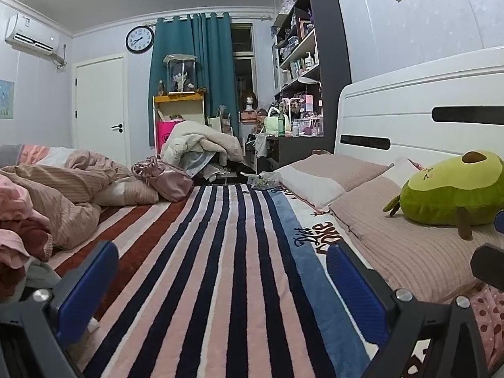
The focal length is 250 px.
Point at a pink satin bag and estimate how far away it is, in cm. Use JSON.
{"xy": [164, 176], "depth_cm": 113.2}
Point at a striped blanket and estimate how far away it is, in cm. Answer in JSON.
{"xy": [224, 261], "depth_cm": 62.2}
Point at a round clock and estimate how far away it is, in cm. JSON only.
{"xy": [140, 39], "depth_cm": 299.4}
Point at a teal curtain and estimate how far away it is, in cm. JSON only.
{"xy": [200, 67], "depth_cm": 295.1}
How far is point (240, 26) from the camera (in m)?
3.015
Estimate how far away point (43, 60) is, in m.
2.346
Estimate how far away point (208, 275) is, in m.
0.552
